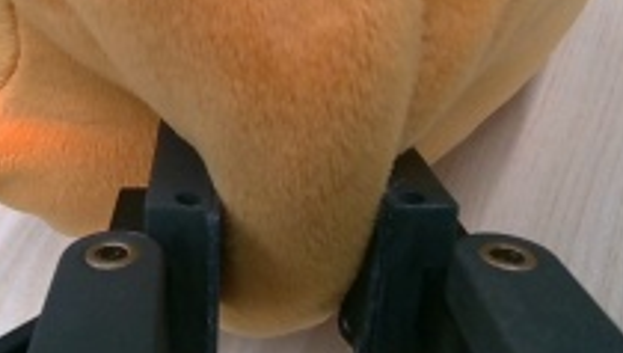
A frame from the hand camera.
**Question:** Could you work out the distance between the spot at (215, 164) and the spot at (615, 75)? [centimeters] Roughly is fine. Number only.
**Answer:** 11

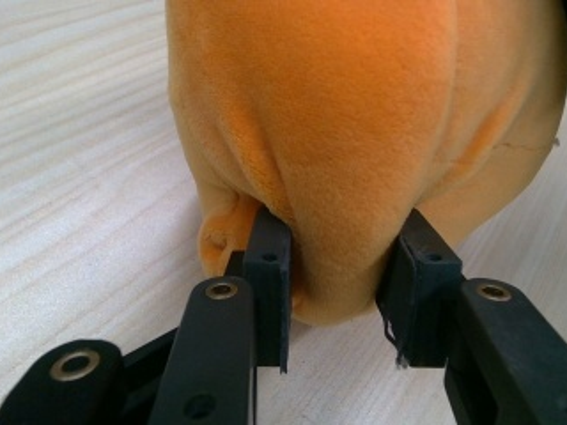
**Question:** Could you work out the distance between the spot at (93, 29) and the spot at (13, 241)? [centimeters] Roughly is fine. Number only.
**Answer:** 13

